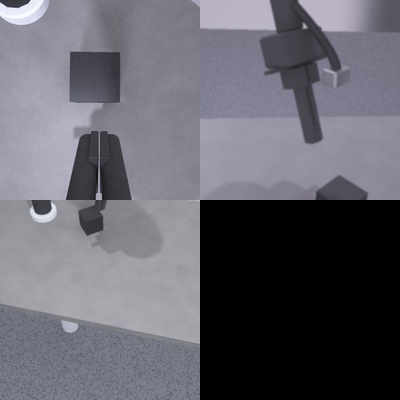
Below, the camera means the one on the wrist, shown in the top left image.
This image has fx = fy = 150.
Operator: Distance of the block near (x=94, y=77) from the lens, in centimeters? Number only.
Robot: 17.7
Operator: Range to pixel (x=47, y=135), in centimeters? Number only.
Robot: 23.3
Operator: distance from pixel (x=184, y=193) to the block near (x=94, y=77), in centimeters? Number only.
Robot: 22.7
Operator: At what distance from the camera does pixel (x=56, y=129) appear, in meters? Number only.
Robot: 0.233
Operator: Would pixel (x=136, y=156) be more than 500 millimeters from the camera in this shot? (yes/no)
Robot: no
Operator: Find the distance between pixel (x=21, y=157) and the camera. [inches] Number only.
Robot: 9.1
